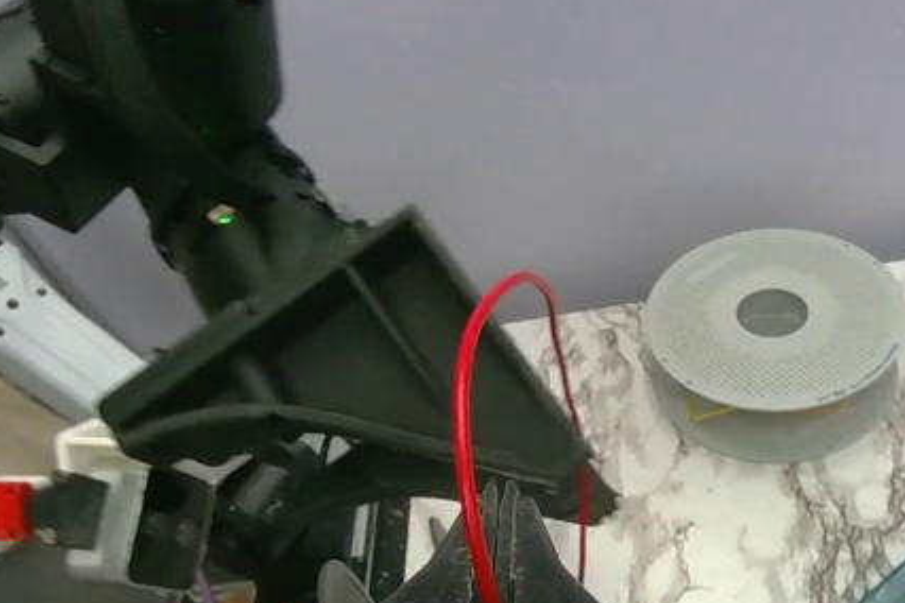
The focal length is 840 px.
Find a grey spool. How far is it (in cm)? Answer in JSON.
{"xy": [776, 328], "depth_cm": 65.4}
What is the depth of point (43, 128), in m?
0.276
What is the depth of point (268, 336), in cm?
21.9
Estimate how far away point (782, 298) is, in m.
0.669
